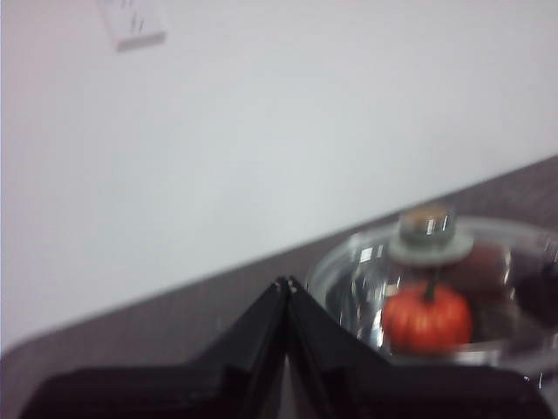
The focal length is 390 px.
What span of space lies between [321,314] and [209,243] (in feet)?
2.418

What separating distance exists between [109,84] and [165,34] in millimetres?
128

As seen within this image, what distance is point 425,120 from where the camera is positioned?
0.891 m

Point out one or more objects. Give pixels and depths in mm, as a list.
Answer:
- lid (436, 288): 383 mm

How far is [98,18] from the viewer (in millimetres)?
646

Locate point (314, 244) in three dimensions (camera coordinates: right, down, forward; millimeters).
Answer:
(62, 75, 848)

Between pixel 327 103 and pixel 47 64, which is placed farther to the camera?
pixel 327 103

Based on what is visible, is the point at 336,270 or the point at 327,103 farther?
the point at 327,103

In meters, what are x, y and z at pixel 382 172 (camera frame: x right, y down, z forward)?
(0.220, -0.085, 0.897)

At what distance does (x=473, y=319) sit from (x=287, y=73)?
545mm

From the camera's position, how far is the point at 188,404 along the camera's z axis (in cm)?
5.2

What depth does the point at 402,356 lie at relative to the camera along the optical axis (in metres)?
0.270

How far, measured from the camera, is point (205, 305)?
2.317 feet

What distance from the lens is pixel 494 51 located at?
891mm

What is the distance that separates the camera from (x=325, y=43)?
30.38 inches

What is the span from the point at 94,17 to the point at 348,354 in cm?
73.1

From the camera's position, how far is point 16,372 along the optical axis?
0.640m

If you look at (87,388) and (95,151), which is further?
(95,151)
